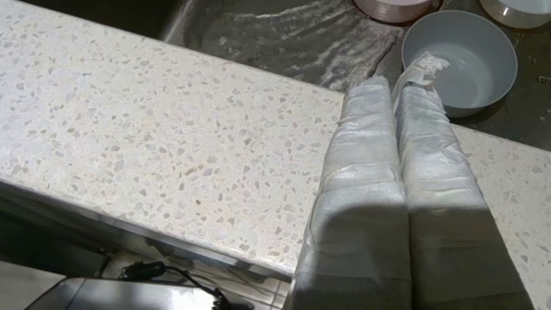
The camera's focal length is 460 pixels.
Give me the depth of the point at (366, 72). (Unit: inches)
19.8 in.
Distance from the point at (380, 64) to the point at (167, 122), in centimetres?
31.8 cm.
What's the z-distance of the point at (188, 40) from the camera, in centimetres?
56.1 cm.
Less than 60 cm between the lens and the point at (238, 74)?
Yes.
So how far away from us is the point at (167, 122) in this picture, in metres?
0.252 m.
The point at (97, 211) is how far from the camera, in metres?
0.236 m.
